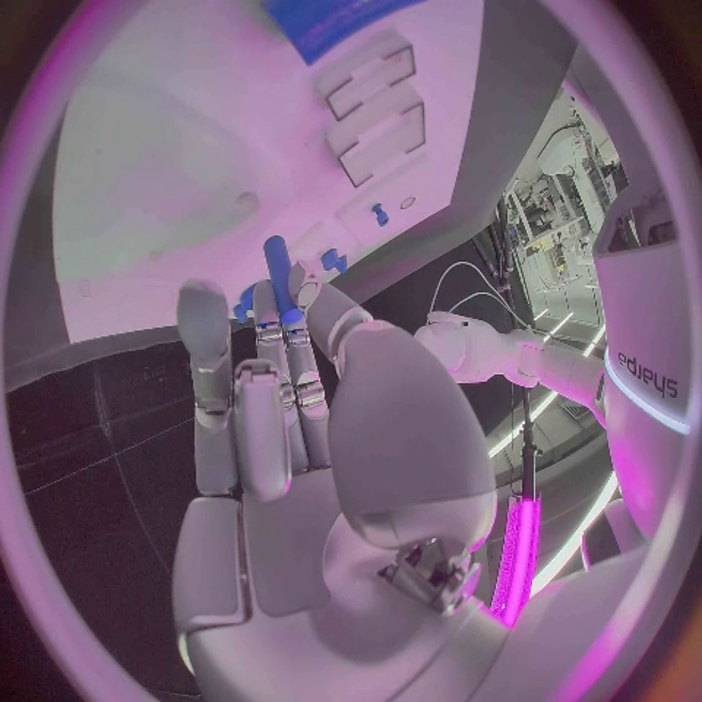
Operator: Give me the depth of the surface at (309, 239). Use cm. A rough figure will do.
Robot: about 22 cm
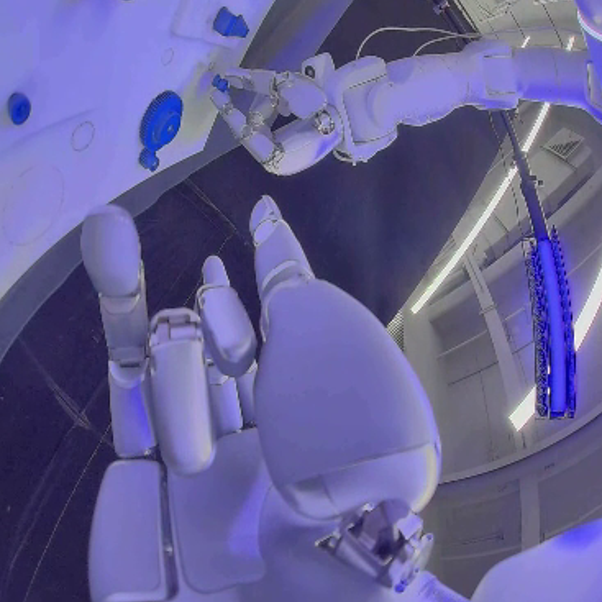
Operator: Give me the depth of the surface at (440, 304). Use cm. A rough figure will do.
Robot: about 266 cm
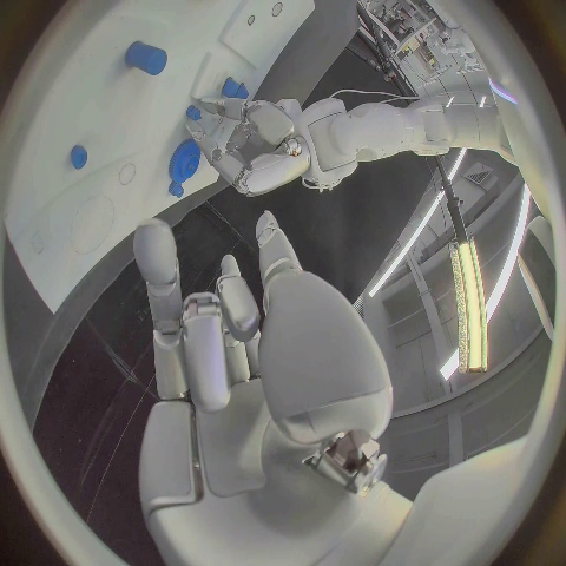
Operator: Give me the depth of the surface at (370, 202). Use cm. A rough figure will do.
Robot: about 89 cm
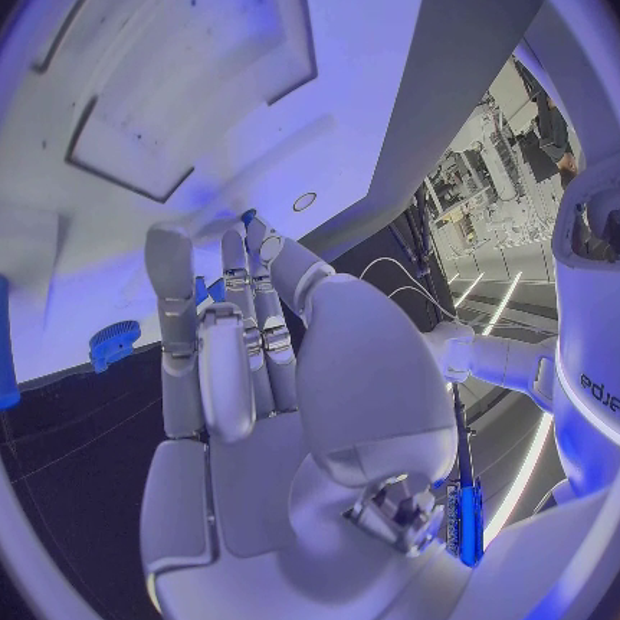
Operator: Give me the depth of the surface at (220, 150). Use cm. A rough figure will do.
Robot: about 7 cm
